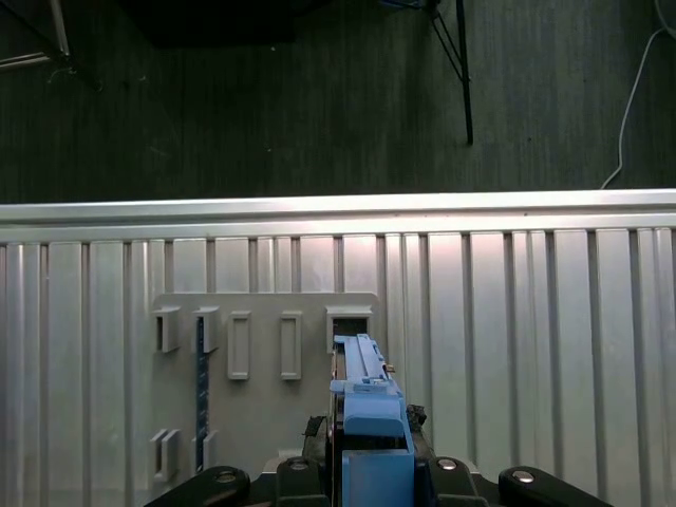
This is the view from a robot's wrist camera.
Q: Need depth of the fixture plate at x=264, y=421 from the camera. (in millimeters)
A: 375 millimeters
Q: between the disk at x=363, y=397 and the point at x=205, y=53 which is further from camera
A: The point at x=205, y=53
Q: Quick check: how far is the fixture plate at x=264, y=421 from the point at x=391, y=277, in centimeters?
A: 17.4 centimeters
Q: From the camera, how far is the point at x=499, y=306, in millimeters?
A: 387 millimeters
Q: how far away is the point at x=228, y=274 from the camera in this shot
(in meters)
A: 0.387 meters
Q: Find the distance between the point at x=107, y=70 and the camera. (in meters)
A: 1.235 meters
